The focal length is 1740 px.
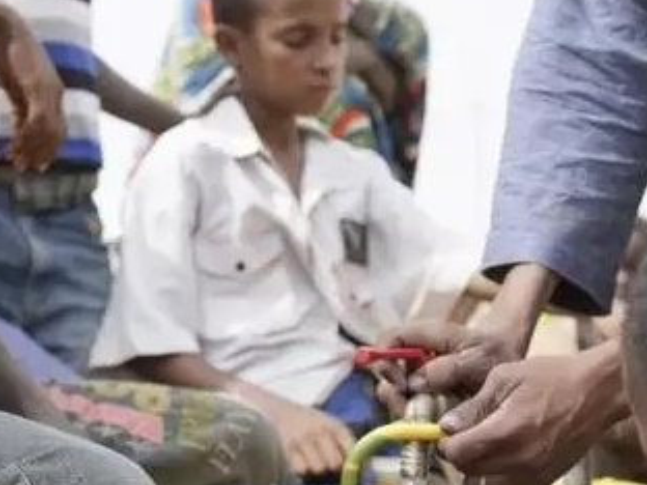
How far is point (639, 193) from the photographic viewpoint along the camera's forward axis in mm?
2017

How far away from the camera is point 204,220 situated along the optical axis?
330 centimetres

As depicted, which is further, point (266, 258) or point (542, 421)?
point (266, 258)

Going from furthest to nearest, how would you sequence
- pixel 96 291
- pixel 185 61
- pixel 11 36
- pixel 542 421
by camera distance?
pixel 185 61
pixel 96 291
pixel 11 36
pixel 542 421

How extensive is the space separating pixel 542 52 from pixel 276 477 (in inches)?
31.4

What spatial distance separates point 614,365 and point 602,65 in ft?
1.43

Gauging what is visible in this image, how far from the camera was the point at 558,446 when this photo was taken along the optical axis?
5.59 feet

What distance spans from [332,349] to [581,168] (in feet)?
4.34

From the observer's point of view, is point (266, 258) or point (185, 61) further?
point (185, 61)

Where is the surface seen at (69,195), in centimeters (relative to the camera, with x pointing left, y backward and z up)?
(47, -318, 9)

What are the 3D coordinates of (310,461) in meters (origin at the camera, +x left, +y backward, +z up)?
(0.02, -2.88, -0.36)

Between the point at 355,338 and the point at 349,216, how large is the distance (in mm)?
281

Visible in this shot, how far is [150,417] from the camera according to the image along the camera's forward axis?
2.36 m

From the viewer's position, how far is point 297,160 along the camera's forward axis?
3490 mm

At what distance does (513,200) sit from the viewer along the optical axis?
6.57ft

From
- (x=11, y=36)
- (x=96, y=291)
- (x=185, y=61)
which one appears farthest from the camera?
(x=185, y=61)

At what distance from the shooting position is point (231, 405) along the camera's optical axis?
244 cm

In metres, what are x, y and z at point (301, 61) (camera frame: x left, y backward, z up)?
(0.04, -3.45, 0.36)

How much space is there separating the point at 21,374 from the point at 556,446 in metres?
0.85

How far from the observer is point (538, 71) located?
204 cm

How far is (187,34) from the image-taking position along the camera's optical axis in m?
4.10

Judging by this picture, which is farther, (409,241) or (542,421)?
(409,241)

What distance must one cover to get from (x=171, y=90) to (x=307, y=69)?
0.74 meters
